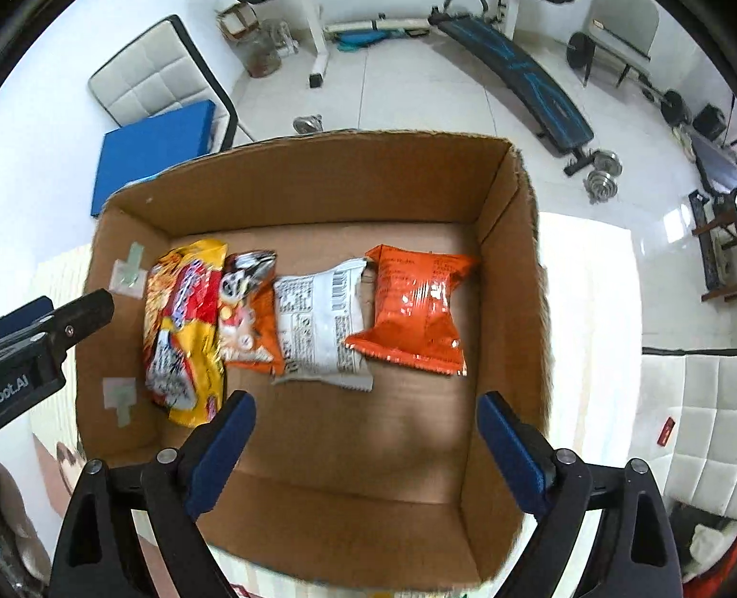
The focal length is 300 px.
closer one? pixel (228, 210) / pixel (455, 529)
pixel (455, 529)
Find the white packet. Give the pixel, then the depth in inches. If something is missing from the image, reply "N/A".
(320, 322), 8.5 in
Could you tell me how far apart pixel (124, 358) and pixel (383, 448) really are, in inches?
10.2 in
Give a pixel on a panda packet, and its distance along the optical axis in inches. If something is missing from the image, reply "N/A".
(245, 313), 8.1 in
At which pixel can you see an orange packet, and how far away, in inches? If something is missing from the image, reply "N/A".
(415, 308), 7.4 in
